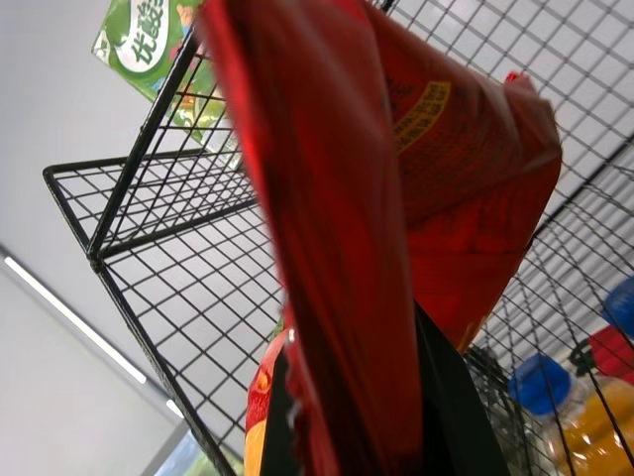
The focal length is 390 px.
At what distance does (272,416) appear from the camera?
70 mm

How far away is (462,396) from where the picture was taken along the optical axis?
6.8 cm

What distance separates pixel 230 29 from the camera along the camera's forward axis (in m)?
0.05

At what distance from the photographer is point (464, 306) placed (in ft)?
0.40

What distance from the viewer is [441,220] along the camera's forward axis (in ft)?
0.38

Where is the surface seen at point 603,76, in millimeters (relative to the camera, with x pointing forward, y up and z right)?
(494, 210, 367)

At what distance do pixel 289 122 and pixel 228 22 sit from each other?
15mm

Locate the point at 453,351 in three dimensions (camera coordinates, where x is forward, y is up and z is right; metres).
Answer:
(0.076, -0.022, 0.027)

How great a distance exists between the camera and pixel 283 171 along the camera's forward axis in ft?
0.17

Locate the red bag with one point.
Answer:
(396,197)

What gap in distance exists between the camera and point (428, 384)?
0.07 meters

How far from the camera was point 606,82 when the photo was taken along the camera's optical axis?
0.49 metres

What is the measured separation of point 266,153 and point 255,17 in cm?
1.9

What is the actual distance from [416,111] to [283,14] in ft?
0.10
